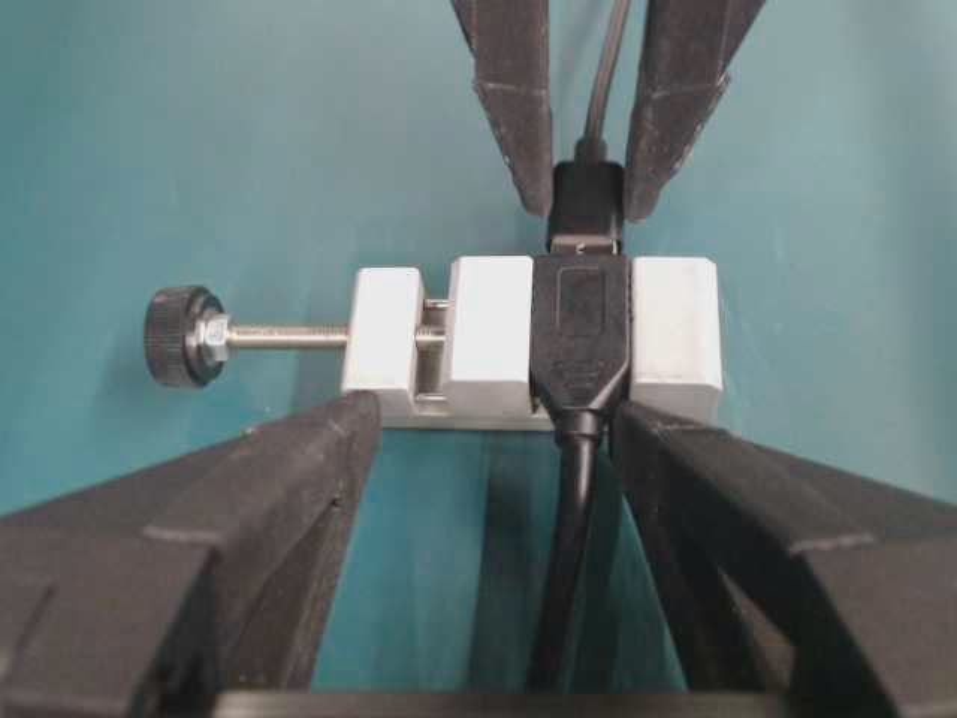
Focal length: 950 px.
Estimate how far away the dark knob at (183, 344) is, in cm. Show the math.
True span ≈ 1.8 cm
Edges: (183, 287), (183, 386)
Span in the image = 386 - 287 = 99 px
Depth = focal length * true span / span in the image = 950 * 1.8 / 99 = 17.3 cm
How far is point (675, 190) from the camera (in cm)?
20.3
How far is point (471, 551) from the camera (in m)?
0.165
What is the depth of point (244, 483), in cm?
10.5
